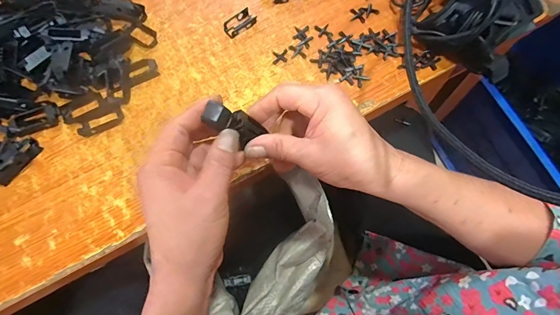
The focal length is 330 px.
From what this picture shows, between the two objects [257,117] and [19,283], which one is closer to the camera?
[257,117]

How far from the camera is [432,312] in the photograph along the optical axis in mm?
300

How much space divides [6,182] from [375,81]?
1.352ft

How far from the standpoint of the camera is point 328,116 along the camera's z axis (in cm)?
25.0

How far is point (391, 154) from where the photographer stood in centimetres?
26.2

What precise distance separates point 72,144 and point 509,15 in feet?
1.562

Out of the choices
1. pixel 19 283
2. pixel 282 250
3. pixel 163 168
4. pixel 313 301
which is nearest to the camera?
pixel 163 168

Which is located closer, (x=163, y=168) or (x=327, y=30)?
(x=163, y=168)

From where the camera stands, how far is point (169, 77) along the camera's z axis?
0.384m

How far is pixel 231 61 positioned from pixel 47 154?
8.96 inches

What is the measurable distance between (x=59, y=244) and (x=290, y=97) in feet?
0.889

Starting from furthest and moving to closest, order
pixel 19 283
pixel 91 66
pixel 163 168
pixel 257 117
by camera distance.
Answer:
pixel 91 66, pixel 19 283, pixel 257 117, pixel 163 168

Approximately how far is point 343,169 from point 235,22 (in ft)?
0.830

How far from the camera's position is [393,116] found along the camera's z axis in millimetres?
500

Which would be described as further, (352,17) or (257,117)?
(352,17)

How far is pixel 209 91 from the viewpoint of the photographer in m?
0.379

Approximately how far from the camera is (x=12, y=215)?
0.337 metres

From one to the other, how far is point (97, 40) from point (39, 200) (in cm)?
19.0

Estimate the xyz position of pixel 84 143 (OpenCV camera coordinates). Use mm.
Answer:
(-215, -15, 360)

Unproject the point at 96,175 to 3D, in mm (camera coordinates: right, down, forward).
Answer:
(-195, 19, 348)

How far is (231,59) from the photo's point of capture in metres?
0.390

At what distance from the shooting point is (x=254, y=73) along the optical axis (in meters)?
0.383

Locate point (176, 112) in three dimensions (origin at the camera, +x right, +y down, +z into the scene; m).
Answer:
(-0.117, -0.051, 0.370)
